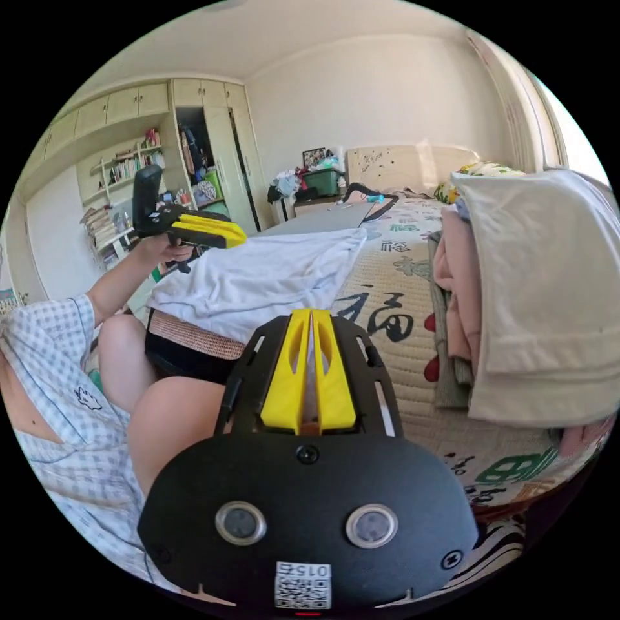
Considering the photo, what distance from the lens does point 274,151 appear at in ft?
7.713

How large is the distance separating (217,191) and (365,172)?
7.039 feet

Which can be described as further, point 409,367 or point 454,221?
point 454,221

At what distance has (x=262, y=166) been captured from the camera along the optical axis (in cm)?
259.6

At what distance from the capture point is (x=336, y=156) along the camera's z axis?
1969 mm

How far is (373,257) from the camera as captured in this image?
383mm

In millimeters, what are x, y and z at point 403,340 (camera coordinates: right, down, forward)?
(110, 31, 192)

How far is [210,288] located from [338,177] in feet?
8.368

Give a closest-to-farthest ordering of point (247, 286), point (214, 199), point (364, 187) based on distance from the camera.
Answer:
point (247, 286)
point (364, 187)
point (214, 199)

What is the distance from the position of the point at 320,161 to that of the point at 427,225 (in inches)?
88.28

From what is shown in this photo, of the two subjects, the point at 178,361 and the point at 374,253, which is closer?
the point at 178,361

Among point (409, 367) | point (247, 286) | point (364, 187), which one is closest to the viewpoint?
point (409, 367)

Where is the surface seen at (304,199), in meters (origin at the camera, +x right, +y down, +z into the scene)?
(-0.052, -1.542, 2.205)

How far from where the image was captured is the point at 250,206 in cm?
273.4

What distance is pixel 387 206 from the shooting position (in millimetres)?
1048

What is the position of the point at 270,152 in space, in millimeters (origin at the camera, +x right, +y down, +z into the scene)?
(-657, -2772, 2387)

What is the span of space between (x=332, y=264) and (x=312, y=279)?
6.5 centimetres

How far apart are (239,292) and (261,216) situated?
10.494 feet

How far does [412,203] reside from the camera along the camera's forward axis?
49.09 inches

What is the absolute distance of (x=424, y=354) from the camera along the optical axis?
6.68 inches

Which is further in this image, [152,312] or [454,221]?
[152,312]

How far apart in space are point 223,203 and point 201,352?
2.969m

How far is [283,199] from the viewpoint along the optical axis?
7.450ft
